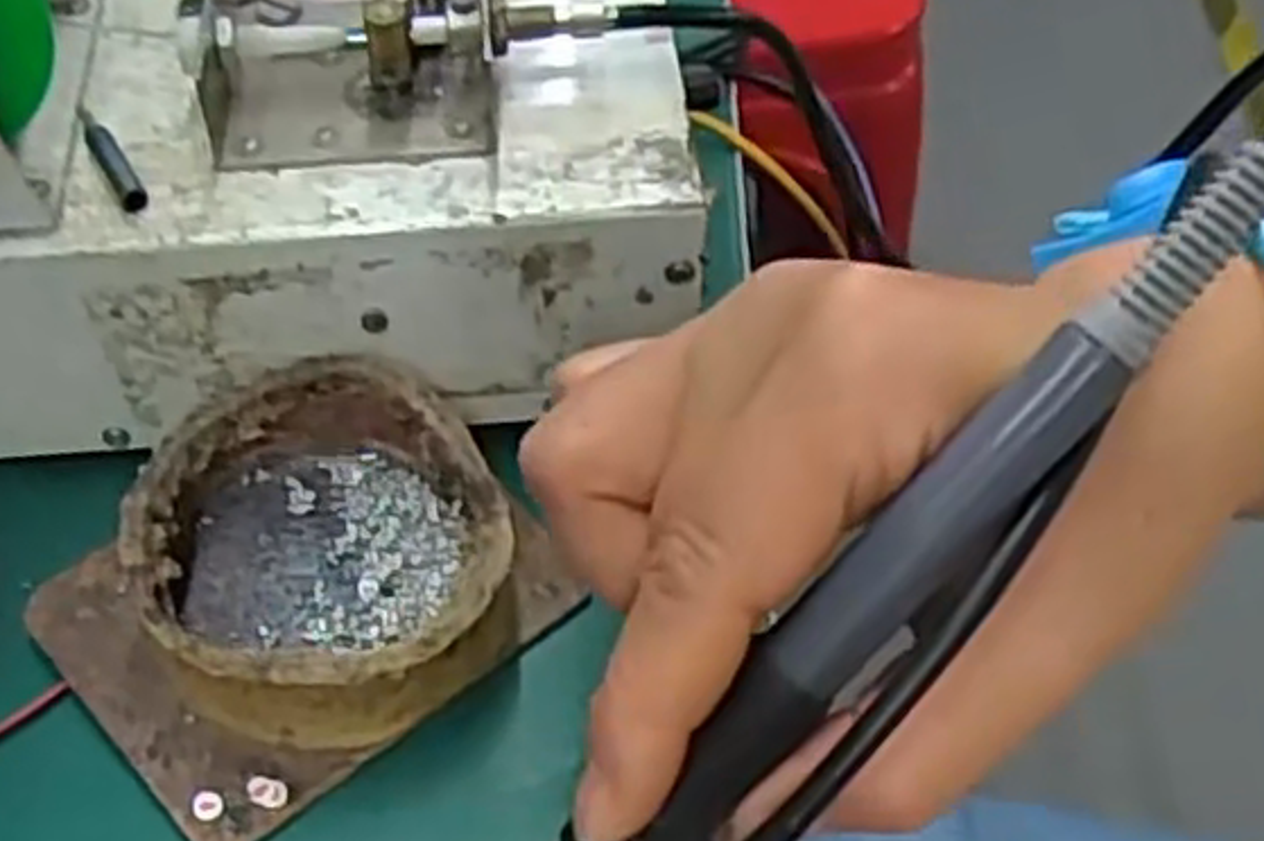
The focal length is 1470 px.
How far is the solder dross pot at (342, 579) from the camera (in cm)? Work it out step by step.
Edge pixels: (117, 544), (517, 544)
True size ~ 9.0 cm
Size in pixels = 517 - 117 = 400 px
Depth = focal length * true size / size in pixels = 1470 * 9.0 / 400 = 33.1 cm
